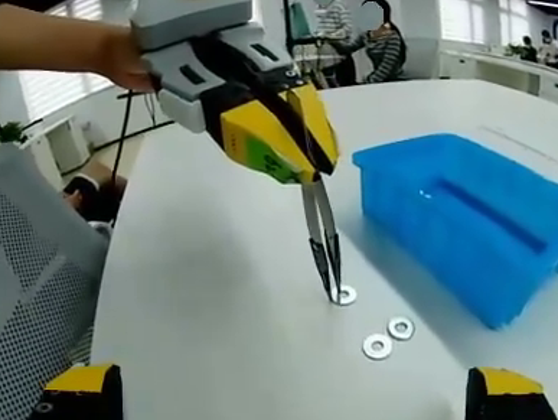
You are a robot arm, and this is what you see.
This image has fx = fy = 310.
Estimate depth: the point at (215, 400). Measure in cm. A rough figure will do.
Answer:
13 centimetres
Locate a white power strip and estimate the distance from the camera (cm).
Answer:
Not visible
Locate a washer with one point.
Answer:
(345, 298)
